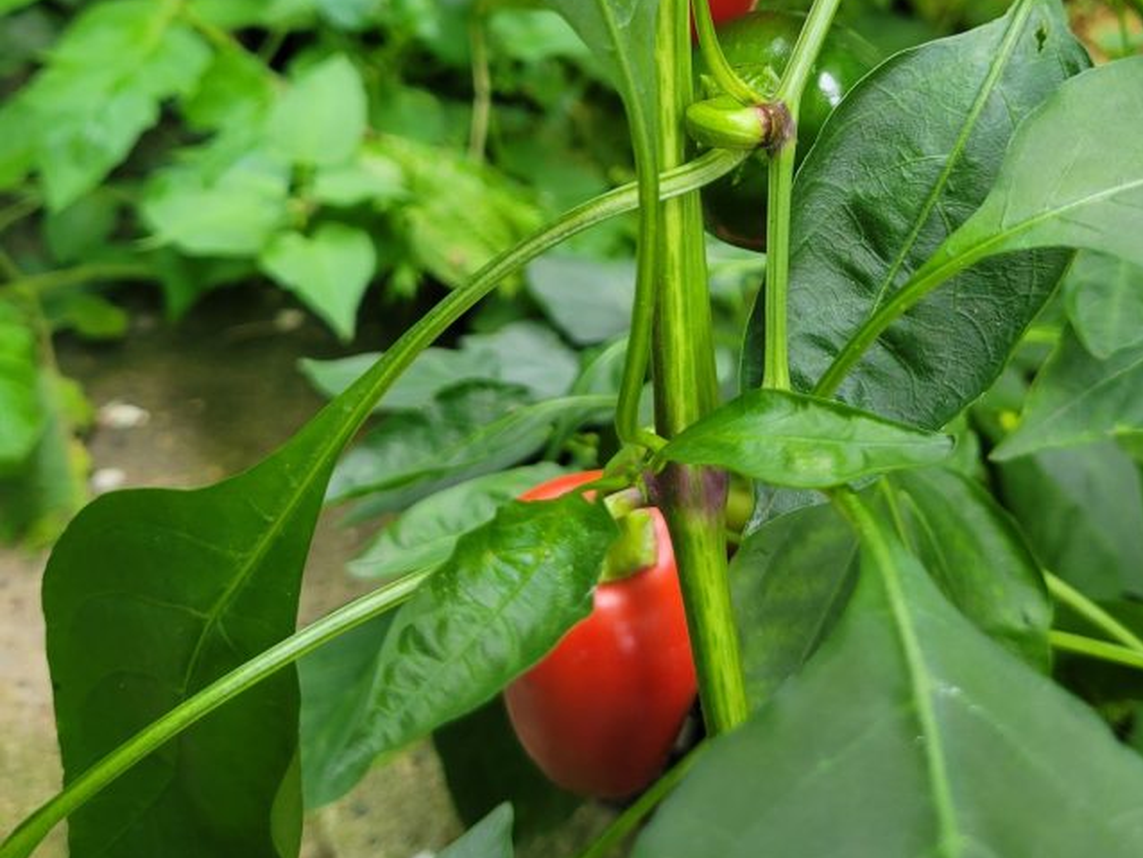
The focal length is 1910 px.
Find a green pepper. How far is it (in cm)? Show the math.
Pixel: (765, 72)
Edge pixels: (728, 242), (803, 18)
Span in pixels = √((803 − 728)² + (242 − 18)²) = 236 px
Real span ≈ 5.3 cm
Depth = focal length × real span ÷ span in pixels = 1910 × 5.3 ÷ 236 = 42.9 cm
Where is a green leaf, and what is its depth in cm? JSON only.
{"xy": [176, 643], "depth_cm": 36.8}
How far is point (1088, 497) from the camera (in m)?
0.596
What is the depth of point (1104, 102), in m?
0.360
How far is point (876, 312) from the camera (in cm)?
37.6
